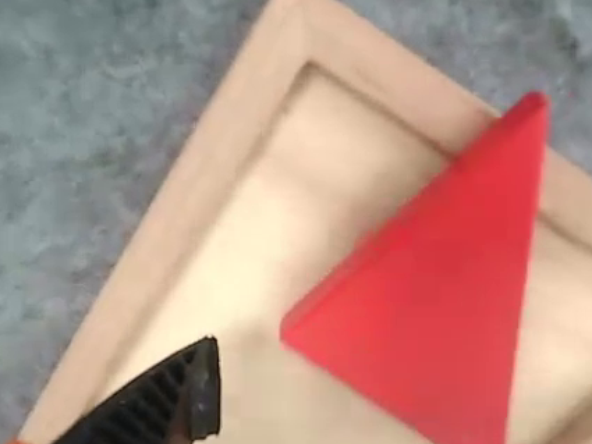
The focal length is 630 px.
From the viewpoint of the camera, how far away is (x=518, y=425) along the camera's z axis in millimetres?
158

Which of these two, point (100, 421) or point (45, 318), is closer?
point (100, 421)

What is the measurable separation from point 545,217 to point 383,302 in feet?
0.125

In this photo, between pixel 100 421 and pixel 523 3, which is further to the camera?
pixel 523 3

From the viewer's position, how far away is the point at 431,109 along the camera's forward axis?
0.121 m

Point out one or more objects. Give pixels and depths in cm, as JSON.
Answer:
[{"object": "red triangle", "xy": [429, 311], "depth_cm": 13.0}, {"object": "square wooden tray", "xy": [181, 194], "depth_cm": 12.8}]

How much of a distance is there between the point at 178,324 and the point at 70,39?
6.6cm

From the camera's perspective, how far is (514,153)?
0.114 m

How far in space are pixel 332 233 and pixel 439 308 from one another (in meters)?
0.028

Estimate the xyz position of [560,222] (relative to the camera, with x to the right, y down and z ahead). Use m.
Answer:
(0.053, 0.000, 0.130)

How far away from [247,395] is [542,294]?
7.5 cm

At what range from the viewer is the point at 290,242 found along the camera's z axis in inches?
5.45

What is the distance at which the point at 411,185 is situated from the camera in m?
0.134

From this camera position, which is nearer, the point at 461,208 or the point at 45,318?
the point at 461,208

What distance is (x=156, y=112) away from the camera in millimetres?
127

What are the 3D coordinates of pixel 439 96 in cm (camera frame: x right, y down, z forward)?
(2.7, -2.3, 12.0)

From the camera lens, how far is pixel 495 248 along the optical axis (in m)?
0.123

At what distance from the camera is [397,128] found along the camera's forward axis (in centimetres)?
12.8
